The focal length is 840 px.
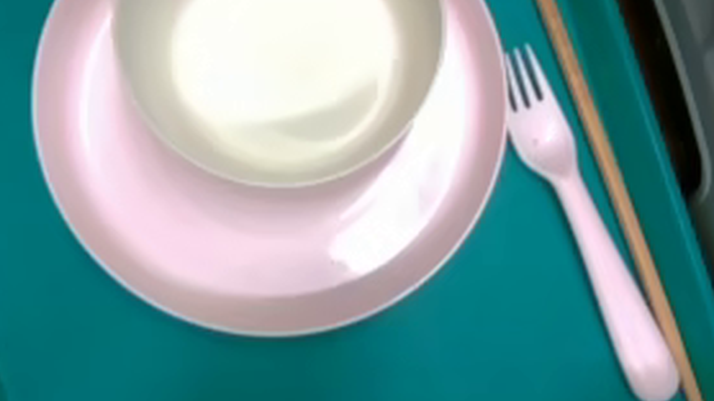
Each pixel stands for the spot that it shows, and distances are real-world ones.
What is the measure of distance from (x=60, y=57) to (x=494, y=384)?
218 mm

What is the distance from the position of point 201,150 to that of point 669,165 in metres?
0.191

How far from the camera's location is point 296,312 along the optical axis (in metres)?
0.334

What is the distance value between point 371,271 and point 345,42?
0.095m

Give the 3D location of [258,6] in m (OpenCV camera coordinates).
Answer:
(-0.040, -0.079, 0.357)

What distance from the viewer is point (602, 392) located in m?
0.342

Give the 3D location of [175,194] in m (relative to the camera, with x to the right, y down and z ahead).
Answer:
(-0.073, -0.002, 0.346)

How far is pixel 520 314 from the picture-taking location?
346 mm

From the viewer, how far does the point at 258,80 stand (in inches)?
13.89

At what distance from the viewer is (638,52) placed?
36.1 cm

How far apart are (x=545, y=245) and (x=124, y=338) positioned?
17.9 cm

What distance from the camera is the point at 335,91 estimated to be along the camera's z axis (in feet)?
1.156

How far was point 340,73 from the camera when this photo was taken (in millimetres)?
353

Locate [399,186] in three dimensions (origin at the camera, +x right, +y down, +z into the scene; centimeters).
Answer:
(1.8, -0.5, 34.7)

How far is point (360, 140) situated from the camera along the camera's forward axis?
34.9cm

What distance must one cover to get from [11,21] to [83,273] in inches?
4.26

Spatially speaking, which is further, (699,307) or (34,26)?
(34,26)

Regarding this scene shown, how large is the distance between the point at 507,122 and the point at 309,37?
3.51 inches

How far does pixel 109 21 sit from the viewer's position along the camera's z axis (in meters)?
0.350

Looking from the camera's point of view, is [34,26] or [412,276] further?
[34,26]
